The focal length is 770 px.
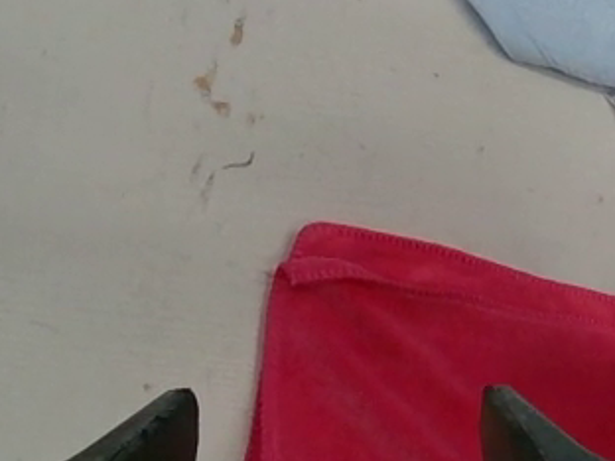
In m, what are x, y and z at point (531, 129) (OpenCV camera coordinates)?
(0.122, -0.055, 0.410)

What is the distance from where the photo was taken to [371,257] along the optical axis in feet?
1.17

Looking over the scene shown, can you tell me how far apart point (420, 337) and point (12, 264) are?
177 millimetres

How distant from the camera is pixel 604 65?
417mm

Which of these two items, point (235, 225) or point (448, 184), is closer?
point (235, 225)

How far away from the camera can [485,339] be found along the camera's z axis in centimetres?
36.0

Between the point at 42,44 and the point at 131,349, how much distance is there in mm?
141

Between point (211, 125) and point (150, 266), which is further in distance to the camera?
point (211, 125)

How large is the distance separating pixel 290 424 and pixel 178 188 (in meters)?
0.12

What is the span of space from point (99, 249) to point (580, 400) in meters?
0.24

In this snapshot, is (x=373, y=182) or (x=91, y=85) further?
(x=373, y=182)

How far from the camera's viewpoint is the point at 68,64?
13.95 inches

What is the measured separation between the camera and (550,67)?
0.42 m

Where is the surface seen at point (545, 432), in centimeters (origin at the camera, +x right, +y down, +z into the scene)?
(3.6, 3.1, 11.3)

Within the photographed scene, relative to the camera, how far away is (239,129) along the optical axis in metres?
0.37

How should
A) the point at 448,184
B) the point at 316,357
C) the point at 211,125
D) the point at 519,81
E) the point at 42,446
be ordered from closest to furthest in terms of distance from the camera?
the point at 42,446 → the point at 316,357 → the point at 211,125 → the point at 448,184 → the point at 519,81

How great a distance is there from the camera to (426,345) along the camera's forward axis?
349 mm

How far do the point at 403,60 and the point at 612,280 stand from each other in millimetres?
162

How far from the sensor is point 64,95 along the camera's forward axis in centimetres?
35.0

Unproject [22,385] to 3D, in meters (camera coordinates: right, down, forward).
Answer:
(-0.112, 0.062, 0.314)

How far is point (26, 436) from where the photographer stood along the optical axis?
1.015ft

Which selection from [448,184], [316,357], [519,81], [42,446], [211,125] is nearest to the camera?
[42,446]

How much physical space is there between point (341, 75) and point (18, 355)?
198mm
